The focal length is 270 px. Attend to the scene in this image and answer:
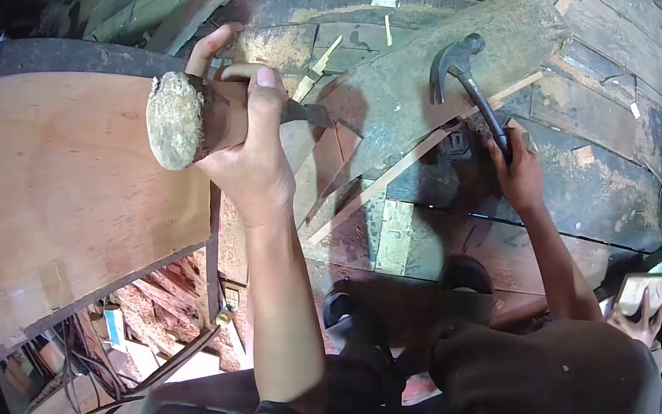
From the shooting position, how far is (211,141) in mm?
125

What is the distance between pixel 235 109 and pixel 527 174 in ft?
1.216

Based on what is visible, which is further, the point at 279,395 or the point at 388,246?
the point at 388,246

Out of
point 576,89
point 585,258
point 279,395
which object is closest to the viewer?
point 279,395

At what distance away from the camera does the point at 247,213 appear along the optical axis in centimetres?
19.3

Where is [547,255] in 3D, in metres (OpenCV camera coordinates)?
(0.296, 0.064, 0.278)

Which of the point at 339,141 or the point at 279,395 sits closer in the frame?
the point at 279,395

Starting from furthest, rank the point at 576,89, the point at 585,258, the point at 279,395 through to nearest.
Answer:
the point at 585,258 > the point at 576,89 > the point at 279,395

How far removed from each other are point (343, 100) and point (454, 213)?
26.7 centimetres

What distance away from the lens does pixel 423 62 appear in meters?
0.328

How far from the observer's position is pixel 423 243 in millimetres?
465

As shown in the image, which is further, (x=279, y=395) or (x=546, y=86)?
(x=546, y=86)

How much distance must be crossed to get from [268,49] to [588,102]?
647mm

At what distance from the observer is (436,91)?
0.969 ft

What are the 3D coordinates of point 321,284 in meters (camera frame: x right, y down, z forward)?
(-0.020, 0.159, 0.540)

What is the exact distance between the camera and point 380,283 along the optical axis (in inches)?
19.86

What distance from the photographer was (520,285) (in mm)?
425

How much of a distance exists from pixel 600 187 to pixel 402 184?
421 millimetres

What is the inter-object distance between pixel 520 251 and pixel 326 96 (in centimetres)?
44.8

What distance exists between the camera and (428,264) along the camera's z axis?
472 millimetres

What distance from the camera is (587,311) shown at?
0.676ft

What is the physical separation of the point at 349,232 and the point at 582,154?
1.589 feet

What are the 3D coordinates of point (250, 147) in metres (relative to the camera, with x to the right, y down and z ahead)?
(-0.049, -0.036, 0.155)
